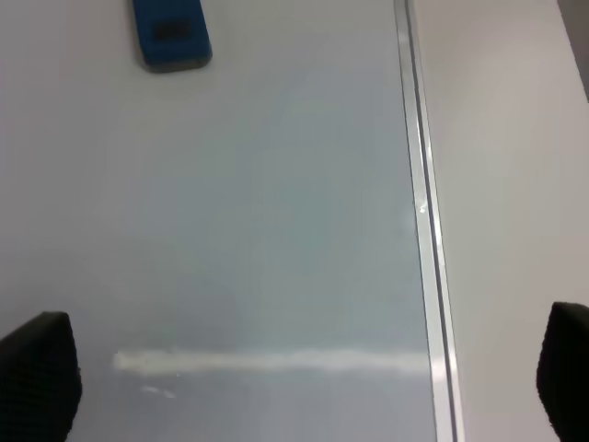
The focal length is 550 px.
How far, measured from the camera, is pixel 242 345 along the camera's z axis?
0.356 meters

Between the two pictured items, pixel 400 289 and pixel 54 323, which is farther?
pixel 400 289

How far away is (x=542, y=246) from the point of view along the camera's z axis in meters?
0.397

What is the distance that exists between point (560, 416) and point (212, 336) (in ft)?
0.882

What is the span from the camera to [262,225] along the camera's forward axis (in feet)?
1.305

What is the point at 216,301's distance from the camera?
370 millimetres

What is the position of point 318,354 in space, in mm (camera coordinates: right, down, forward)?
(17, 83, 354)

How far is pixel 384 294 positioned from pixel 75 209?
227mm

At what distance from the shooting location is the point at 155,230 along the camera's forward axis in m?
0.394

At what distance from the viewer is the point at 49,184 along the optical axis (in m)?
0.411

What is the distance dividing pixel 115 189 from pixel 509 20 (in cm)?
37.7

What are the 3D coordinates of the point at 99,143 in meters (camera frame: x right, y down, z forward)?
(-0.148, -0.063, 0.430)

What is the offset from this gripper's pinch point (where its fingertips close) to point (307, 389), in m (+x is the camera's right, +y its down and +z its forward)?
(0.005, 0.071, 0.224)

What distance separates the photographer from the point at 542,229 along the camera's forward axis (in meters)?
0.403

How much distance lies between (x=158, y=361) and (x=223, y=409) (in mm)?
51

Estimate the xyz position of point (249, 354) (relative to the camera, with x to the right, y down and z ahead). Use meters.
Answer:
(-0.027, 0.082, 0.354)

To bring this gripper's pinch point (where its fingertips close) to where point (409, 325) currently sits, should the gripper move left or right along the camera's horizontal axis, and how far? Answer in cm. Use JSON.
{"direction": "right", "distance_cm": 7.2}

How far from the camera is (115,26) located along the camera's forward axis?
1.616 ft

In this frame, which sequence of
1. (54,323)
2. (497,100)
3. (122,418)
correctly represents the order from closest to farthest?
1. (54,323)
2. (122,418)
3. (497,100)

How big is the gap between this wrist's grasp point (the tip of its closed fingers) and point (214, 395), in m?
0.239

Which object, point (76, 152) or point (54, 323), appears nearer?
point (54, 323)

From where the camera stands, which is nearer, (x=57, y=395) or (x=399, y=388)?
(x=57, y=395)

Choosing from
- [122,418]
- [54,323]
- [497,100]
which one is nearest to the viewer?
[54,323]

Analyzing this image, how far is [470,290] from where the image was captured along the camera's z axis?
0.379m

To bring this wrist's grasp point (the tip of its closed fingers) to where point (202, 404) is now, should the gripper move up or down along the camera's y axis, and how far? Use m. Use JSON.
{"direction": "down", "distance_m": 0.078}

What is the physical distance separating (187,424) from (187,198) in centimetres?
15.7

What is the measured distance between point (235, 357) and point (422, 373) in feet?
0.388
